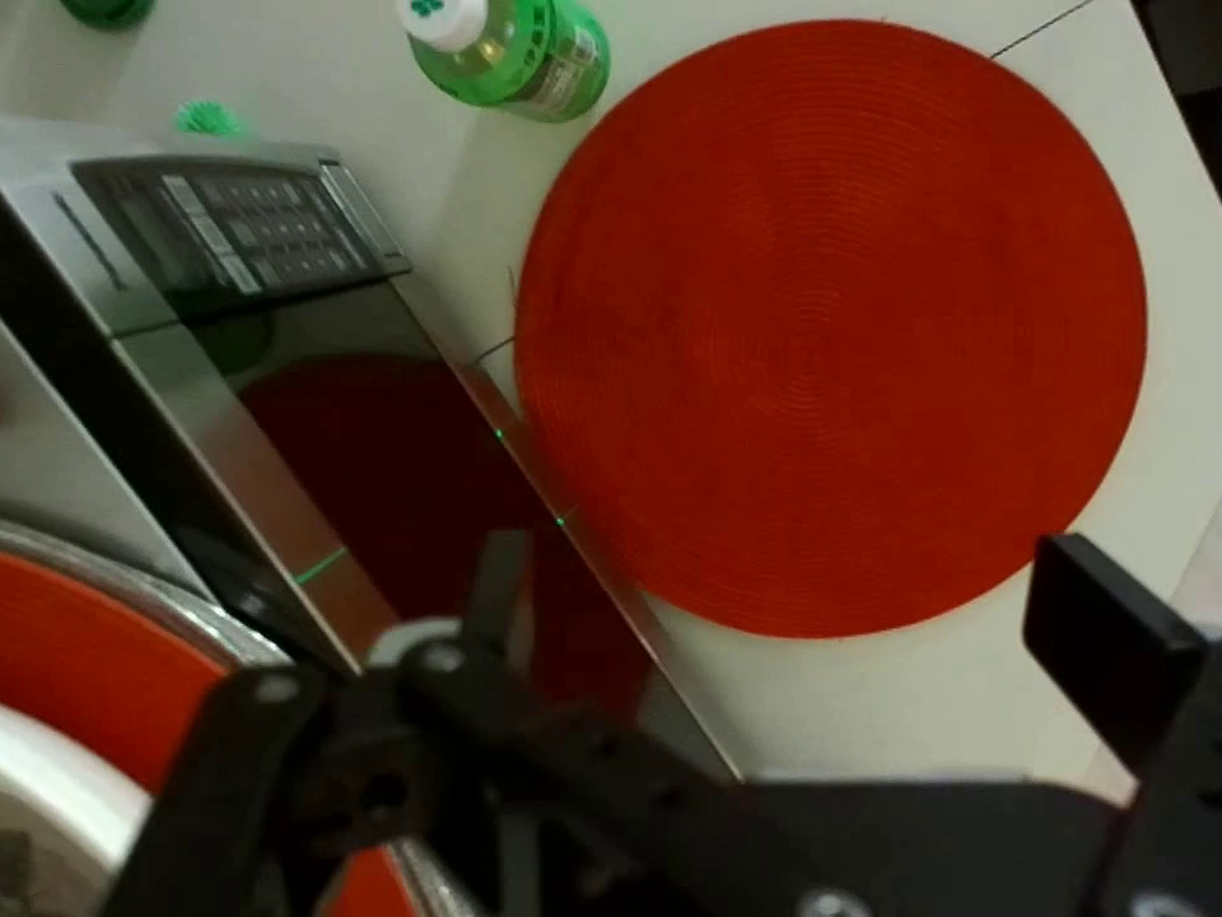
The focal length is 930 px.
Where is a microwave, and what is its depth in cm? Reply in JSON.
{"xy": [252, 431], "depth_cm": 35.1}
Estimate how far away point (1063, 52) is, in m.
0.501
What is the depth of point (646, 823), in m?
0.081
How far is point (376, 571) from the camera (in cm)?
37.3
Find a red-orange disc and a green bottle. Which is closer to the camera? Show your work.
Red-orange disc: at (835, 329), depth: about 55.8 cm
Green bottle: at (512, 55), depth: about 38.9 cm
Compare the depths: 38.9 < 55.8
Closer: green bottle
